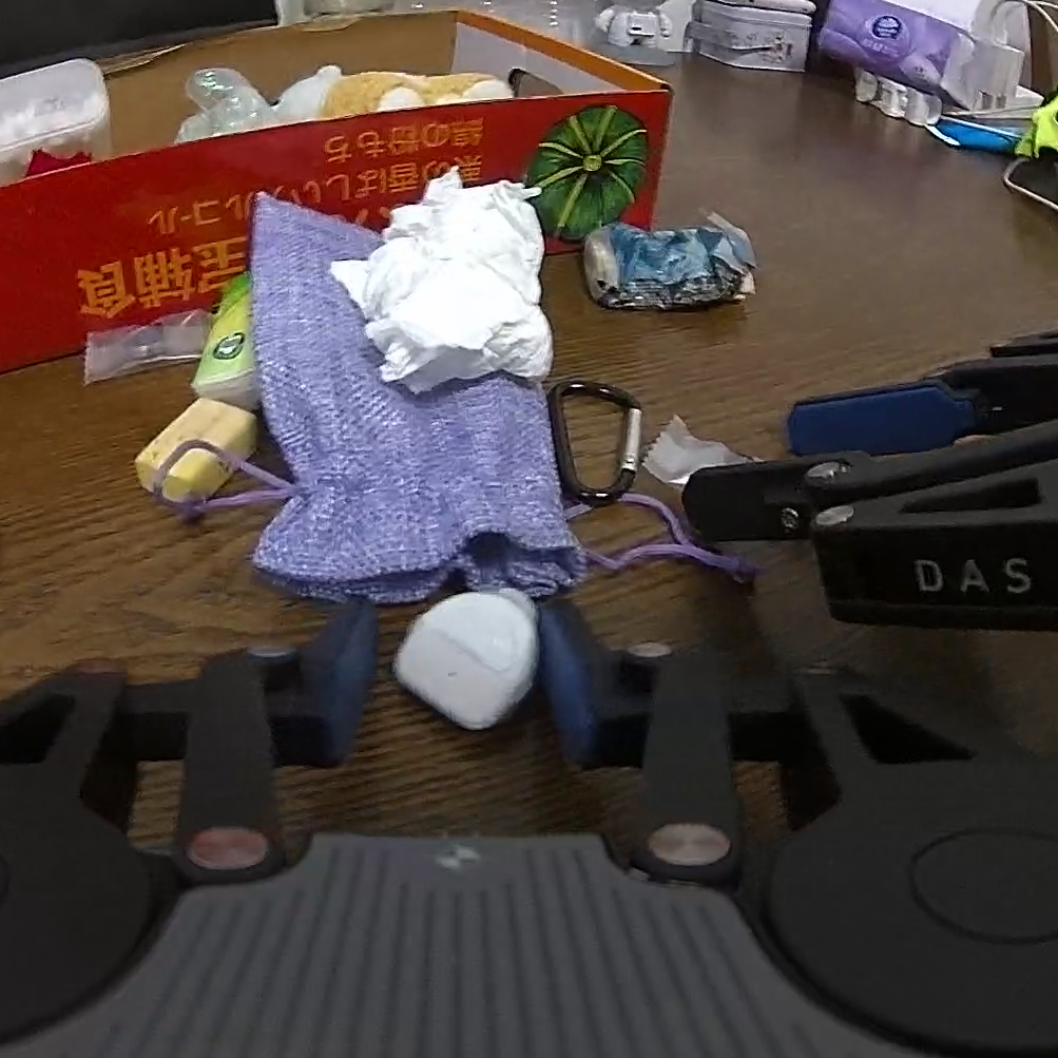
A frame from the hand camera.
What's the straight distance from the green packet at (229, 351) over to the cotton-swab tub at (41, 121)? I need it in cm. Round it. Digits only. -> 18
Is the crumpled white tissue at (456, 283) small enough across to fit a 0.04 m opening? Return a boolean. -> False
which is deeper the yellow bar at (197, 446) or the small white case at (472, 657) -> yellow bar
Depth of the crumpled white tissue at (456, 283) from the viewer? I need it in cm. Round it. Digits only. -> 21
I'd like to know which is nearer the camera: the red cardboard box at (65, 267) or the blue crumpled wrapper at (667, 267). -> red cardboard box
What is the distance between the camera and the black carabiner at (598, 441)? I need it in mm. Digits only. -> 230
